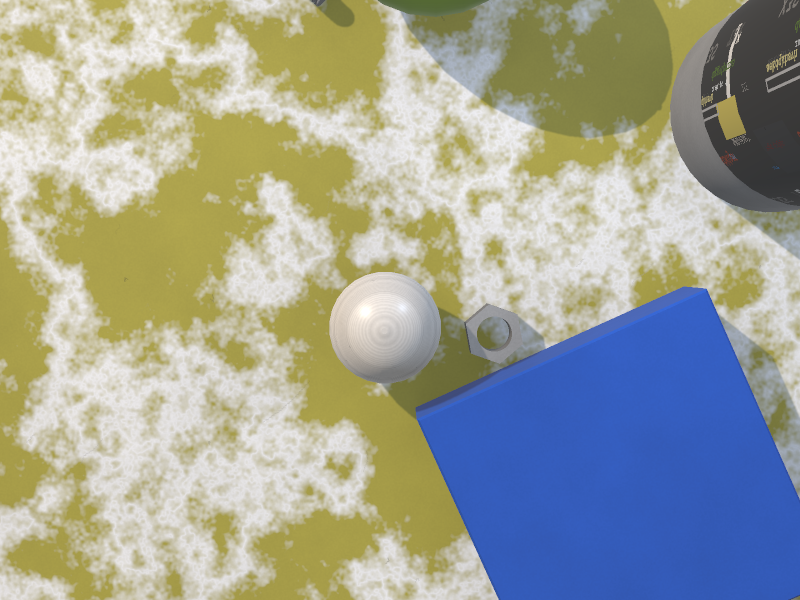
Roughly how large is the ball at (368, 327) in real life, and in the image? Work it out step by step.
Physical size ~ 3.9 cm
Edge pixels: (329, 327), (440, 327)
Size in the image = 440 - 329 = 111 px
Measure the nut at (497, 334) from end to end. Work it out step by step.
Physical size ~ 2.3 cm
Edge pixels: (464, 323), (522, 343)
Size in the image = sqrt((522 - 464)**2 + (343 - 323)**2) = 61 px
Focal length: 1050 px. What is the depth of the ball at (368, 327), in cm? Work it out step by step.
Distance from the camera = focal length * physical size / size in the image = 1050 * 3.9 / 111 = 36.9 cm
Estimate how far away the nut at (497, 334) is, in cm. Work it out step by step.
Distance from the camera = focal length * physical size / size in the image = 1050 * 2.3 / 61 = 39.6 cm
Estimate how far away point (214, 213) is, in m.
0.392
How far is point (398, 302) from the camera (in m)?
0.357
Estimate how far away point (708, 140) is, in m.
0.354
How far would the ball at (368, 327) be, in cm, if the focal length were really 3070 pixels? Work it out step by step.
Distance from the camera = focal length * physical size / size in the image = 3070 * 3.9 / 111 = 107.9 cm
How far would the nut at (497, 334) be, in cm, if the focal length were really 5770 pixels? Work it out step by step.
Distance from the camera = focal length * physical size / size in the image = 5770 * 2.3 / 61 = 217.6 cm
